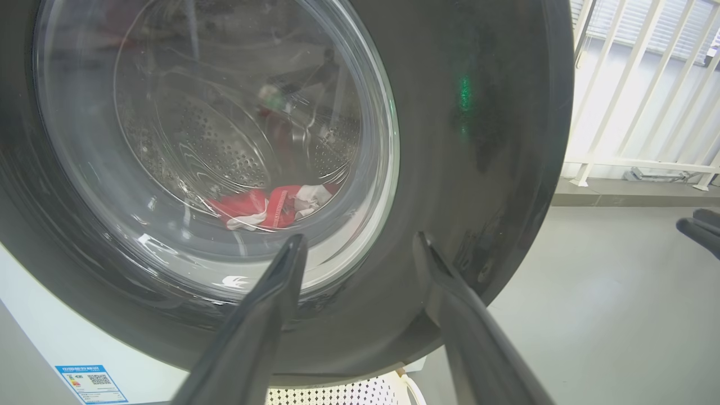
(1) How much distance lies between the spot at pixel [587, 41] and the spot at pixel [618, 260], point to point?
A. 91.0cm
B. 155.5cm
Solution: A
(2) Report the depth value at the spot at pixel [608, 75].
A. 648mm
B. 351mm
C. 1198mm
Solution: C
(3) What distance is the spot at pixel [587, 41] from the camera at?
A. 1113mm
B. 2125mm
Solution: A
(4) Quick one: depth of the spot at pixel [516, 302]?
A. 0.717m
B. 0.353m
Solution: A
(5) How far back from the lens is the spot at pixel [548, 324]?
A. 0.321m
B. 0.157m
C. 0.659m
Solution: C
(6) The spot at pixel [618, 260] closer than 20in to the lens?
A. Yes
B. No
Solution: B
